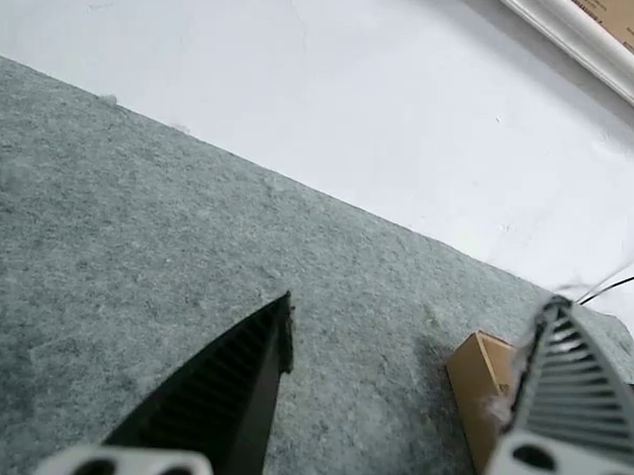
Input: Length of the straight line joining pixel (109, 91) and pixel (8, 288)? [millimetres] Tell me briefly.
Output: Best guess: 249 millimeters.
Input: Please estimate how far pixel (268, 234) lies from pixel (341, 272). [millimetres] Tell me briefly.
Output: Around 73 millimeters.
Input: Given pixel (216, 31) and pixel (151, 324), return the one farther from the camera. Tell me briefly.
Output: My answer is pixel (216, 31).
